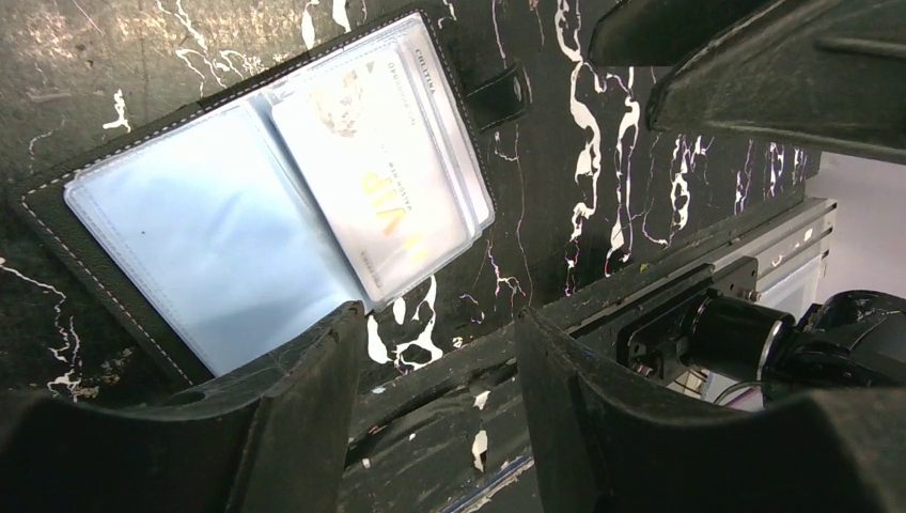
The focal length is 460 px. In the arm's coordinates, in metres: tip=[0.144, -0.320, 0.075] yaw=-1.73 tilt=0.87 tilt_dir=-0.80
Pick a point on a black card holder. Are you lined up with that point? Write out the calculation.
Black card holder: pixel (38, 205)
Going straight down, the gripper lands at: (366, 281)
Offset right in the image ≈ -0.099 m
Offset up in the image ≈ 0.036 m
Image right, in the arm's axes = (cos(yaw), sin(yaw)) = (cos(-1.73), sin(-1.73)) = (-0.159, -0.987)
Image up, in the arm's axes = (-sin(yaw), cos(yaw)) = (0.987, -0.159)
Move = offset right × image right + offset up × image up = -0.099 × (-0.159, -0.987) + 0.036 × (0.987, -0.159) = (0.051, 0.092) m
Target = tip + move = (0.144, -0.320) + (0.051, 0.092) = (0.195, -0.228) m
Distance to move = √(0.051² + 0.092²) = 0.105 m
Lined up (within 0.02 m)? 0.105 ≥ 0.02, so no
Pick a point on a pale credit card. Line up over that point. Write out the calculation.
Pale credit card: pixel (347, 118)
Going straight down, the gripper lands at: (366, 281)
Offset right in the image ≈ -0.007 m
Offset up in the image ≈ 0.064 m
Image right, in the arm's axes = (cos(yaw), sin(yaw)) = (cos(-1.73), sin(-1.73)) = (-0.159, -0.987)
Image up, in the arm's axes = (-sin(yaw), cos(yaw)) = (0.987, -0.159)
Move = offset right × image right + offset up × image up = -0.007 × (-0.159, -0.987) + 0.064 × (0.987, -0.159) = (0.064, -0.003) m
Target = tip + move = (0.144, -0.320) + (0.064, -0.003) = (0.208, -0.323) m
Distance to move = √(0.064² + (-0.003)²) = 0.064 m
Lined up before moving (within 0.02 m)? 0.064 ≥ 0.02, so no
